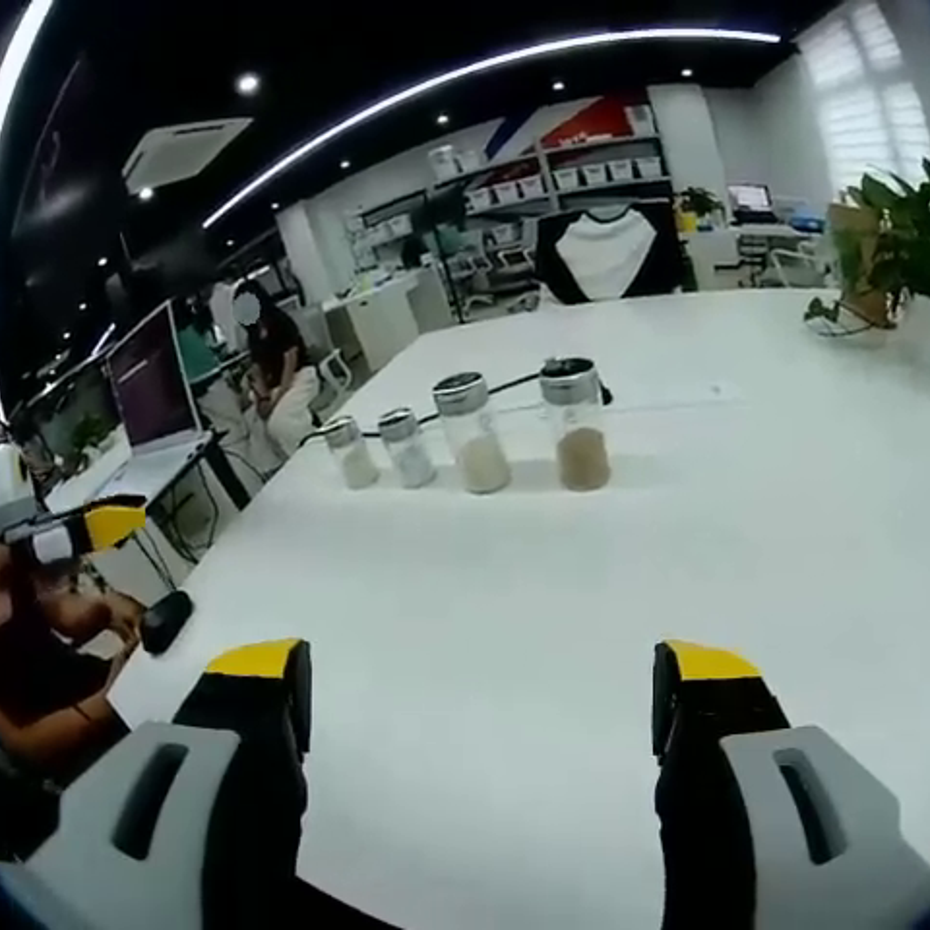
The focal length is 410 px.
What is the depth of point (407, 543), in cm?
41.0
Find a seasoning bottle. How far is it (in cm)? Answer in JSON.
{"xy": [462, 398], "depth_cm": 38.9}
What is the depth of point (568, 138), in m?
3.591
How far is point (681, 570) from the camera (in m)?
0.287
